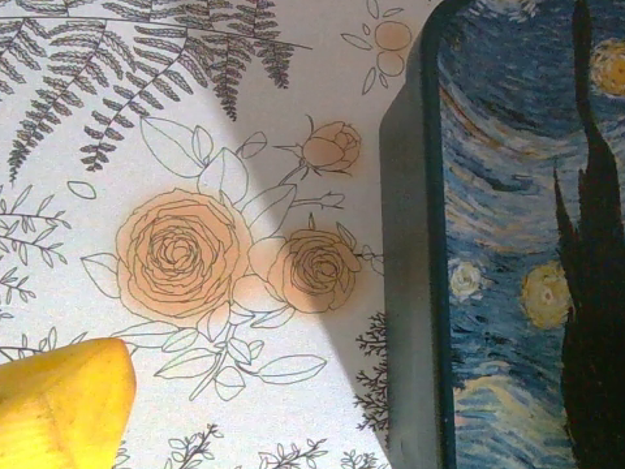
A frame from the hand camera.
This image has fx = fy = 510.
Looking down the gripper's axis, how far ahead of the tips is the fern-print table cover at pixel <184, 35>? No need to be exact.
Approx. 10 centimetres.

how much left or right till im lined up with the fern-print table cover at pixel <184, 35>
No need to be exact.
Left 6 centimetres.

